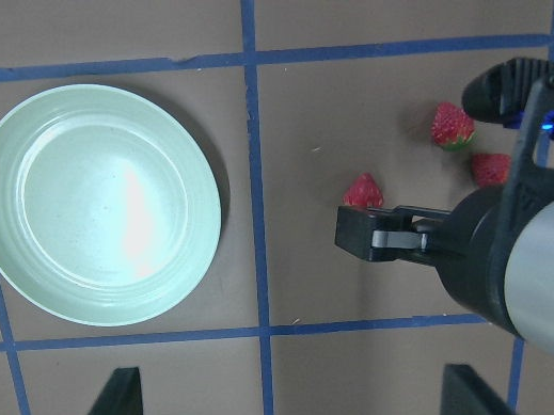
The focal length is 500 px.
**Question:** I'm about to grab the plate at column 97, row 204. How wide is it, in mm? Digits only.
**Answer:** 199

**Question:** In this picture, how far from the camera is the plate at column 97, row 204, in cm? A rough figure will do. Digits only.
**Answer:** 42

